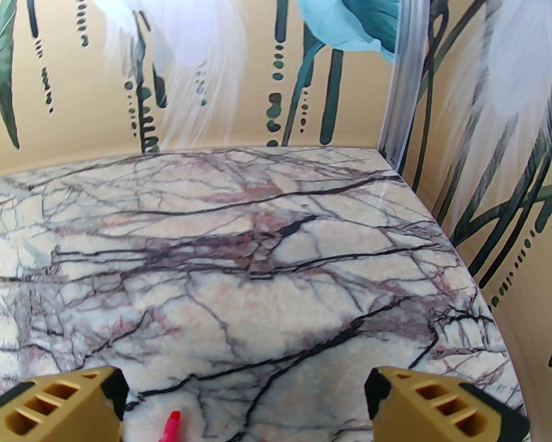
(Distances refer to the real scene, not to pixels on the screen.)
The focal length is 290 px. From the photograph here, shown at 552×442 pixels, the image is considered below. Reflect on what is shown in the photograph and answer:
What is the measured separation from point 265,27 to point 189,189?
0.25 metres

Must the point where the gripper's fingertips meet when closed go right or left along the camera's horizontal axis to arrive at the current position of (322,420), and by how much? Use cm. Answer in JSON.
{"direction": "right", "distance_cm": 4.4}

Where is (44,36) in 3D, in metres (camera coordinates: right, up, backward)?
(-0.312, 0.286, -0.273)

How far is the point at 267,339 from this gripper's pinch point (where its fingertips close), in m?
0.11

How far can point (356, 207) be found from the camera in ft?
1.00

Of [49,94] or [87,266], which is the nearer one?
[87,266]

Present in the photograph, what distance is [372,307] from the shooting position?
0.21m

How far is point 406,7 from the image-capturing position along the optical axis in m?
0.29

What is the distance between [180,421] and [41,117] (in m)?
0.48

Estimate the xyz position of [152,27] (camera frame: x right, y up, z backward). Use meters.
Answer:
(-0.131, 0.269, -0.310)

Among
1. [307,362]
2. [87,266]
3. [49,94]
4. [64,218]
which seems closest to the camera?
[307,362]

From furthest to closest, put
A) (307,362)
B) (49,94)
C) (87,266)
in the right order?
(49,94), (87,266), (307,362)

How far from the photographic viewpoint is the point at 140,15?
0.966 ft

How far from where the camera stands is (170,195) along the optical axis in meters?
0.32

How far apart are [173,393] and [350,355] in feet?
0.40

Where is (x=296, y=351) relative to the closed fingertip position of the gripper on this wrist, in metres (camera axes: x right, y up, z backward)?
(0.030, -0.038, -0.093)

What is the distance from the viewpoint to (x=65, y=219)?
0.28m

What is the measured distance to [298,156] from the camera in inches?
15.44

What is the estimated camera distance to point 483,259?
0.26 meters

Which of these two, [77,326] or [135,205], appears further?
[135,205]

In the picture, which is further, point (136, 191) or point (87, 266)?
point (136, 191)

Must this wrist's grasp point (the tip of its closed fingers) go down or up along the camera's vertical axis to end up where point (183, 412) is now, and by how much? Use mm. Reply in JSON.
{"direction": "down", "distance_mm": 68}

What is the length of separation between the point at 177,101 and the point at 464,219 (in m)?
0.43

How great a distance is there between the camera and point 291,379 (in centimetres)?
16.7

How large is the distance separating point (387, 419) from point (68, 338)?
216 mm

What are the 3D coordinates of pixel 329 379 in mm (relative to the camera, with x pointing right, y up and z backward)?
(54, -103, -166)

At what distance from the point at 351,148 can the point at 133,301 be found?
1.224 ft
